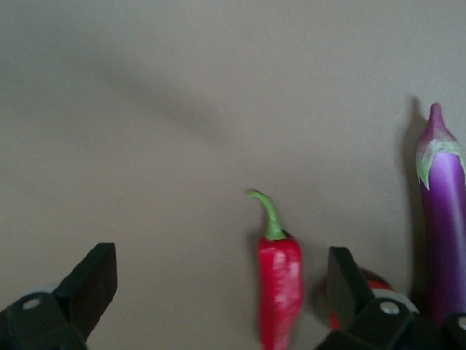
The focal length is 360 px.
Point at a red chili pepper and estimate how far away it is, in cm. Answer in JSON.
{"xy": [281, 256], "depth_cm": 32.0}
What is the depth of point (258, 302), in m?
0.367
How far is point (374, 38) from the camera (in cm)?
31.0
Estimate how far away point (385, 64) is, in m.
0.314
